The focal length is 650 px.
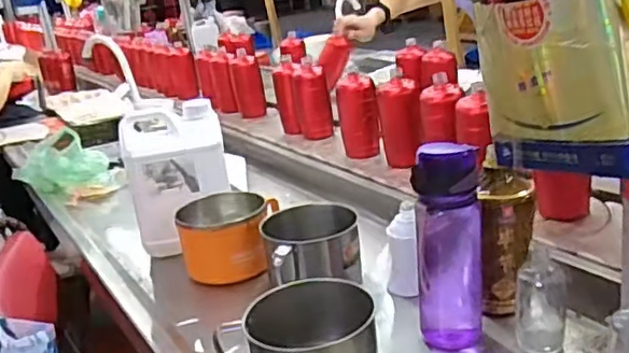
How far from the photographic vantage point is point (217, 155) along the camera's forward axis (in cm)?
104.5

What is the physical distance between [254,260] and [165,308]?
14.7cm

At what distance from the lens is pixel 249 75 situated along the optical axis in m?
1.79

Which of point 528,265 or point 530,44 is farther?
point 528,265

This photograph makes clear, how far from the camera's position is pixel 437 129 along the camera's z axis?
1159mm

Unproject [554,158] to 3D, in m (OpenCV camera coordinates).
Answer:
(0.187, -0.014, 0.495)

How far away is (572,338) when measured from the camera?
72.0cm

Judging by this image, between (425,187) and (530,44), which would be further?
(425,187)

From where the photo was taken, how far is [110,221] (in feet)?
4.20

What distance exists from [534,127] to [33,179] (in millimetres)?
1214

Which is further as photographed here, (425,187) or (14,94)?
(14,94)

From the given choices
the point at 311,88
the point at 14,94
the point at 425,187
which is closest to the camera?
the point at 425,187

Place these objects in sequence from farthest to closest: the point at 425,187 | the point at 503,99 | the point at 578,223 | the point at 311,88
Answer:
the point at 311,88 → the point at 578,223 → the point at 425,187 → the point at 503,99

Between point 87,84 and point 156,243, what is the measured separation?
6.400 feet

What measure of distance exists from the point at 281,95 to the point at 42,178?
56.4cm

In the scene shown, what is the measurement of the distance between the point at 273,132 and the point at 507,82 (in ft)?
3.73

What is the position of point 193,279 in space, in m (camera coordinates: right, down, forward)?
(-0.174, 0.148, 0.940)

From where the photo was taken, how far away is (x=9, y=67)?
2.22m

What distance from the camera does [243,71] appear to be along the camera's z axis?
70.95 inches

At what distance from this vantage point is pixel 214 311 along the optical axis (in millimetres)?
925

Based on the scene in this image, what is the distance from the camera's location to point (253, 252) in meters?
0.92

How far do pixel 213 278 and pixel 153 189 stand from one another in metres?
0.18

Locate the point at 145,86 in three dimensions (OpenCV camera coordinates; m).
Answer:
(-0.596, -0.319, 2.328)
